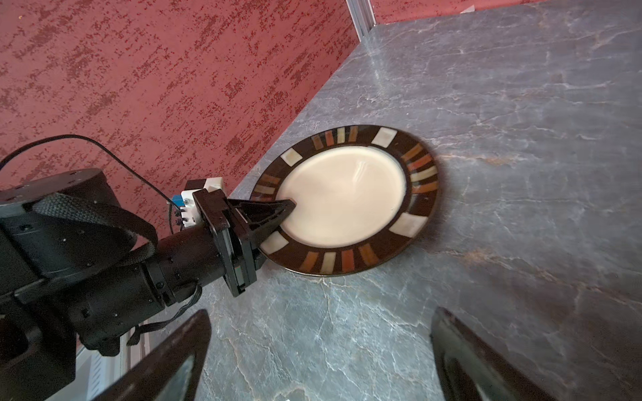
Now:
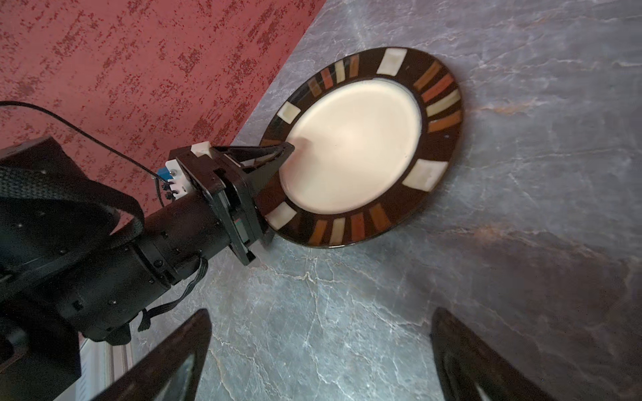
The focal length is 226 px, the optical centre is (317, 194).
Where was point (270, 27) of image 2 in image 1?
[303, 67]
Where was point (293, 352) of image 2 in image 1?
[305, 344]
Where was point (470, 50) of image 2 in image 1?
[470, 110]
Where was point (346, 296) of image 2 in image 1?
[355, 299]
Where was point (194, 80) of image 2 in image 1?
[235, 104]
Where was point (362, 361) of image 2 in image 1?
[366, 353]
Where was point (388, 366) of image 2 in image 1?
[387, 358]
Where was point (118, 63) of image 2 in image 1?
[178, 86]
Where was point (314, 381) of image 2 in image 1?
[323, 368]
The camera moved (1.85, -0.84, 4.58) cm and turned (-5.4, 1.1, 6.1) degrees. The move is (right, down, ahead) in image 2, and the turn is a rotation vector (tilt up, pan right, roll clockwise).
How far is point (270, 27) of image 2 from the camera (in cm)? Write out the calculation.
Match in image 1: (303, 67)
Lens distortion: small, but non-square pixels can throw off triangulation
Depth ~ 44.1 cm
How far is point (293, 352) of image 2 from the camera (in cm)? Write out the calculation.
Match in image 1: (305, 344)
Lens distortion: small, but non-square pixels can throw off triangulation
Depth ~ 19.8 cm
